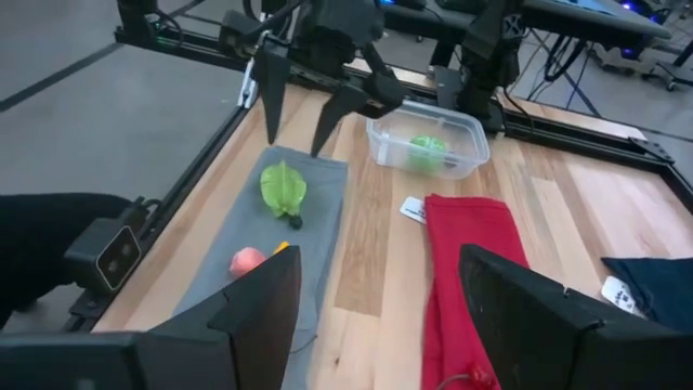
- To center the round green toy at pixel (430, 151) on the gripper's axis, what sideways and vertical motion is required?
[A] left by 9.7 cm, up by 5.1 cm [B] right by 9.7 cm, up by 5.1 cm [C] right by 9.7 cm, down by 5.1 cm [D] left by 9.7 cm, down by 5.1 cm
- C
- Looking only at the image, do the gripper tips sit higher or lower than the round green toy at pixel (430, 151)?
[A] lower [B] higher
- A
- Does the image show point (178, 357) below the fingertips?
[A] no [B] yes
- B
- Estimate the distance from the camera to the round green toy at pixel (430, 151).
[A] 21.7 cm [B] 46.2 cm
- B
